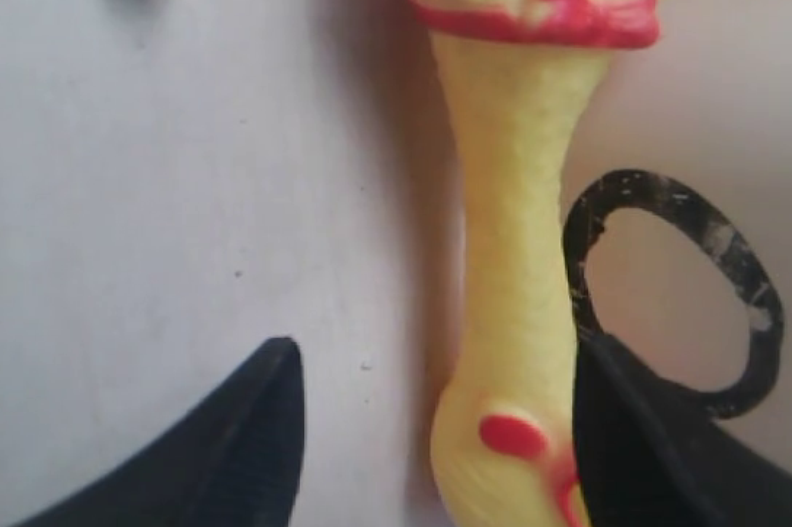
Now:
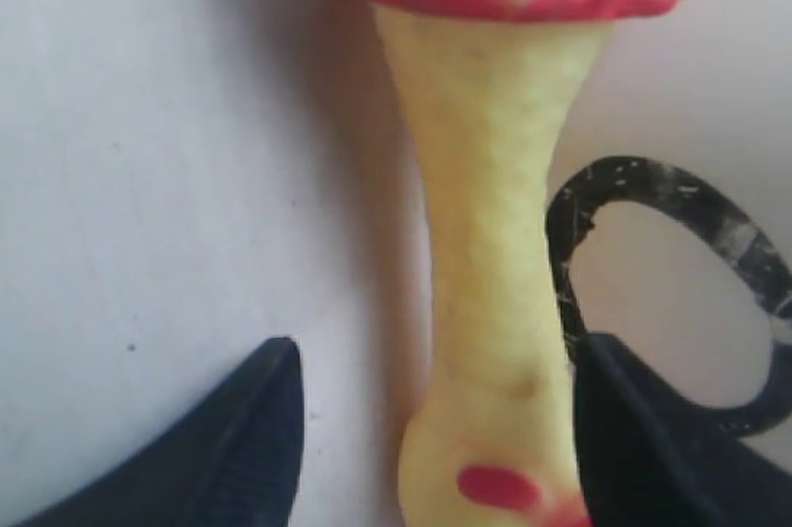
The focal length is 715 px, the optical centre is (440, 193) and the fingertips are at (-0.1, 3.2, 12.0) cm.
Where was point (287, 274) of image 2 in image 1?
[351, 242]
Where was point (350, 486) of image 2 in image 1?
[390, 438]
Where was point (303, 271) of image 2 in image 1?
[363, 242]
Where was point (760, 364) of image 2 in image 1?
[741, 349]
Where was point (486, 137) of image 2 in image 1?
[512, 135]
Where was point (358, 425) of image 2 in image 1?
[400, 381]
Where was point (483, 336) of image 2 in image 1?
[505, 302]
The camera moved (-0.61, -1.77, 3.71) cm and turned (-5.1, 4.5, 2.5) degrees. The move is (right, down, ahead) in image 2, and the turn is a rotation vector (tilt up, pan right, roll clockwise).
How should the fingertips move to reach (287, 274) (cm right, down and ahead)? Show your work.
Same point in image 1: (351, 242)
Lens distortion: small
Without the rotation = (351, 242) rotated by (5.1, -4.5, -2.5) degrees = (294, 184)
Parallax in y = 184 - 274 = -90 px
Pixels from centre = 184 - 193 = -9 px
Depth = (focal length * move down - pixels from centre * move ahead) / parallax = (715 * (-1.77) - (-9) * 3.71) / (-90) = (-1265.55 - (-33.39)) / (-90) = -1232.16 / (-90) = 13.7 cm
Right of the camera = (x - centre x) * depth / focal length = (287 - 440) * 13.7 / 715 = -2.9 cm
Down from the camera = (y - centre y) * depth / focal length = (274 - 193) * 13.7 / 715 = 1.6 cm
Offset = (right, down, depth) - fingertips = (-2.9, 1.6, 13.7) - (-0.1, 3.2, 12.0) = (-2.8, -1.6, 1.7) cm
Is that point where the fingertips would close? no
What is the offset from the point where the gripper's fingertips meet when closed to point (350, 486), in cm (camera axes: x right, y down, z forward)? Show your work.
Same point in image 1: (390, 438)
Lens distortion: small
Without the rotation = (390, 438) rotated by (5.1, -4.5, -2.5) degrees = (344, 374)
Parallax in y = 374 - 486 = -112 px
Pixels from centre = 374 - 193 = 181 px
Depth = (focal length * move down - pixels from centre * move ahead) / parallax = (715 * (-1.77) - 181 * 3.71) / (-112) = (-1265.55 - 671.51) / (-112) = -1937.06 / (-112) = 17.3 cm
Right of the camera = (x - centre x) * depth / focal length = (350 - 440) * 17.3 / 715 = -2.2 cm
Down from the camera = (y - centre y) * depth / focal length = (486 - 193) * 17.3 / 715 = 7.1 cm
Offset = (right, down, depth) - fingertips = (-2.2, 7.1, 17.3) - (-0.1, 3.2, 12.0) = (-2.1, 3.9, 5.3) cm
Is that point where the fingertips would close? no
